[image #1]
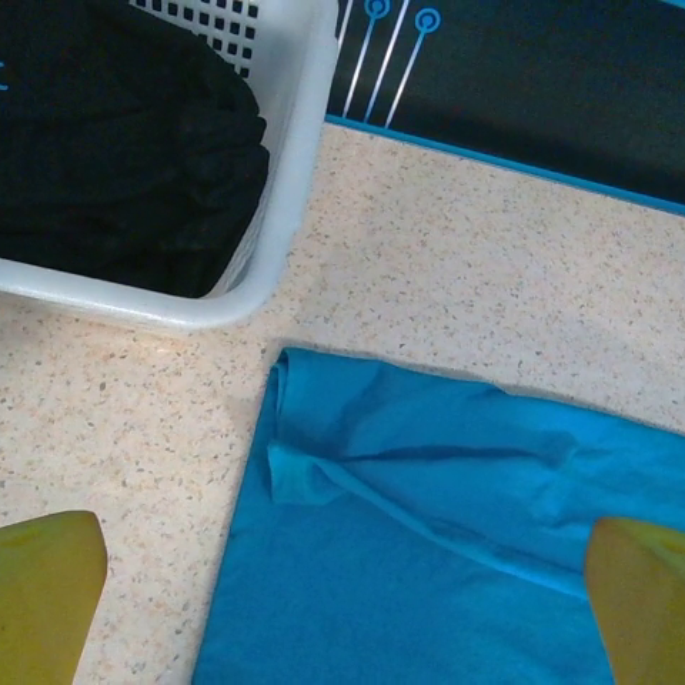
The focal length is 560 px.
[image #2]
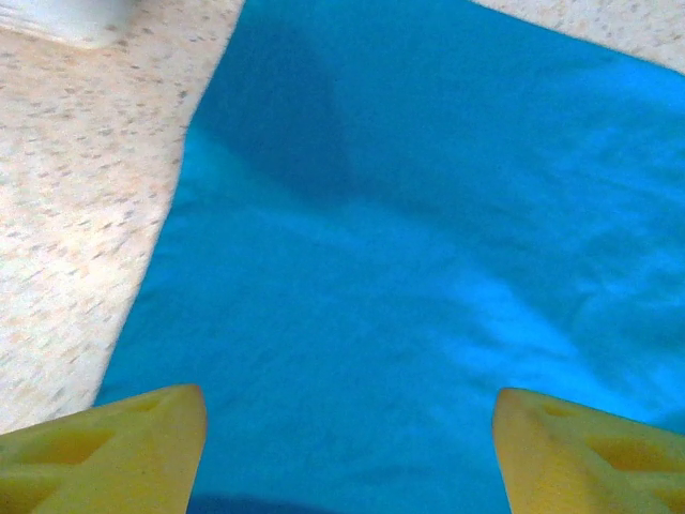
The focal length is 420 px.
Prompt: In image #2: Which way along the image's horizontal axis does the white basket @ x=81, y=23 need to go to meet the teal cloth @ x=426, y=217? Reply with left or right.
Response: right

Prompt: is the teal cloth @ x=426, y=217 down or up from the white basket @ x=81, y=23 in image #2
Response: down

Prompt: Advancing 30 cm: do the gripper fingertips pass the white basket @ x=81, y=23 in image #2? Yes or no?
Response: yes

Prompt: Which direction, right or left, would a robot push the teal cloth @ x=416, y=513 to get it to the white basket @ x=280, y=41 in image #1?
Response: left

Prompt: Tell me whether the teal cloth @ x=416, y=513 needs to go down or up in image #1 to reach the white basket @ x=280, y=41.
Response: up

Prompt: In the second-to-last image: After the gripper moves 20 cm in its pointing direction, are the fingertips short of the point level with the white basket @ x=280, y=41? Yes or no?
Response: yes

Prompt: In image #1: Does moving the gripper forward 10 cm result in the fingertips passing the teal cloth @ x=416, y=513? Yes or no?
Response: no

